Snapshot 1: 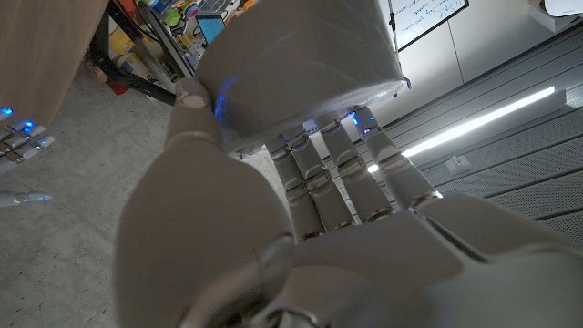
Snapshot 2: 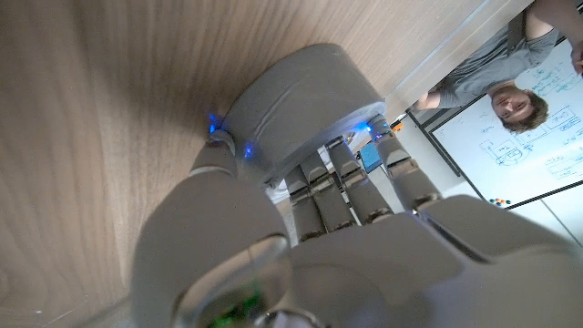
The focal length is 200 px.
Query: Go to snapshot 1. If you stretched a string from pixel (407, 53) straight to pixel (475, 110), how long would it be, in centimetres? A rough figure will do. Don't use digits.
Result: seventy-eight centimetres
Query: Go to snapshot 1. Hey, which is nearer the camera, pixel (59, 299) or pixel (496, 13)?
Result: pixel (59, 299)
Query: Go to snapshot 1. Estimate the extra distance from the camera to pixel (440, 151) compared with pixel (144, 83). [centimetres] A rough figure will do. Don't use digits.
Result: seventy-five centimetres
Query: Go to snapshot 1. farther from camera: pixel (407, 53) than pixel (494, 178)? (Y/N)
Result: Y
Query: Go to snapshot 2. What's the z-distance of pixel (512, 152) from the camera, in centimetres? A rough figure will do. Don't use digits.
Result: one hundred fifty centimetres
